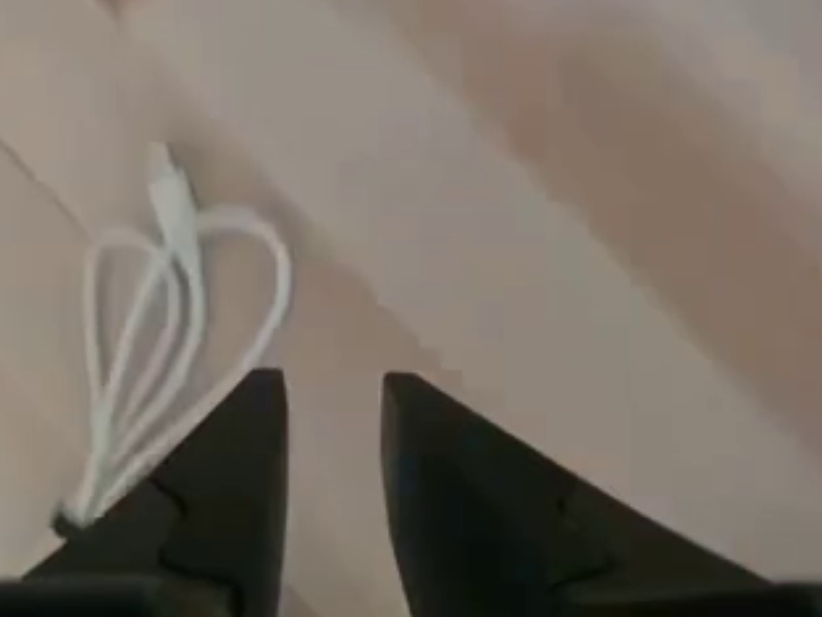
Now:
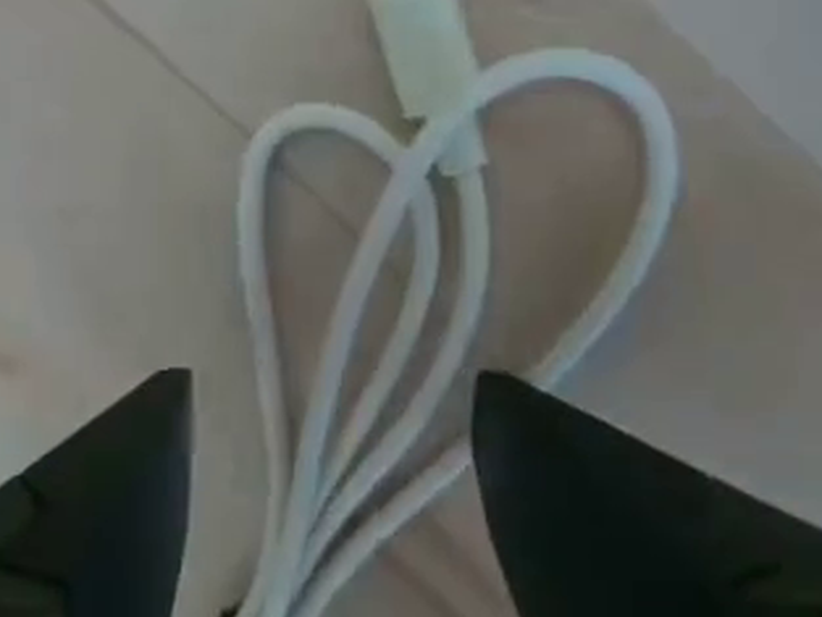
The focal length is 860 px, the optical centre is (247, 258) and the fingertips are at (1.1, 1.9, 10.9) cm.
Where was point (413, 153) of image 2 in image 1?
[164, 252]
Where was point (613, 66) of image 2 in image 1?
[264, 227]
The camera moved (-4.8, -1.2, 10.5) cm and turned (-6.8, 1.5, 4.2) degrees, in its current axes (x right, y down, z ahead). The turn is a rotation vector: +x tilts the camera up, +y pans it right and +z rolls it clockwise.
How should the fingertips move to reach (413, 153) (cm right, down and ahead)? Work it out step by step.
Same point in image 1: (164, 252)
Lens distortion: small
Without the rotation = (164, 252) rotated by (6.8, -1.5, -4.2) degrees = (137, 156)
Parallax in x = 137 - 413 = -276 px
Pixels from centre = 137 - 247 = -110 px
Depth = (focal length * move right - pixels from centre * move ahead) / parallax = (860 * (-4.8) - (-110) * 10.5) / (-276) = (-4128 - (-1155)) / (-276) = -2973 / (-276) = 10.8 cm
Right of the camera = (x - centre x) * depth / focal length = (413 - 247) * 10.8 / 860 = 2.1 cm
Down from the camera = (y - centre y) * depth / focal length = (153 - 258) * 10.8 / 860 = -1.3 cm
Offset = (right, down, depth) - fingertips = (2.1, -1.3, 10.8) - (1.1, 1.9, 10.9) = (1.0, -3.2, -0.1) cm
Between the fingers? no
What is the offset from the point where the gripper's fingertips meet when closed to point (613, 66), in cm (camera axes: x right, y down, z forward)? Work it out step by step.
Same point in image 1: (264, 227)
Lens distortion: small
Without the rotation = (264, 227) rotated by (6.8, -1.5, -4.2) degrees = (235, 124)
Parallax in x = 235 - 613 = -378 px
Pixels from centre = 235 - 247 = -12 px
Depth = (focal length * move right - pixels from centre * move ahead) / parallax = (860 * (-4.8) - (-12) * 10.5) / (-378) = (-4128 - (-126)) / (-378) = -4002 / (-378) = 10.6 cm
Right of the camera = (x - centre x) * depth / focal length = (613 - 247) * 10.6 / 860 = 4.5 cm
Down from the camera = (y - centre y) * depth / focal length = (66 - 258) * 10.6 / 860 = -2.4 cm
Offset = (right, down, depth) - fingertips = (4.5, -2.4, 10.6) - (1.1, 1.9, 10.9) = (3.4, -4.3, -0.3) cm
Between the fingers? no
